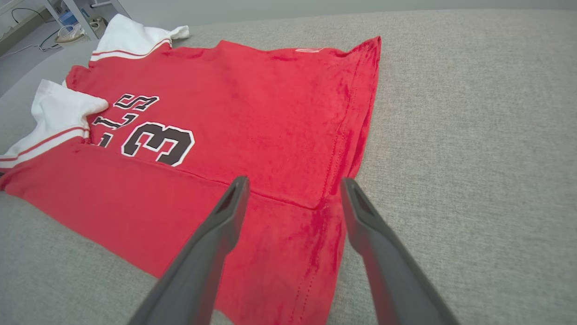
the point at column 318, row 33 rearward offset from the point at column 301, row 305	15.6 centimetres.
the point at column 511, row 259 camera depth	12.5 centimetres.
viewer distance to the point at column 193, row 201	17.8 centimetres.
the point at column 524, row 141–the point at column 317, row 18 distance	27.3 centimetres.
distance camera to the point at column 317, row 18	31.5 centimetres.
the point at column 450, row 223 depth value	14.0 centimetres.
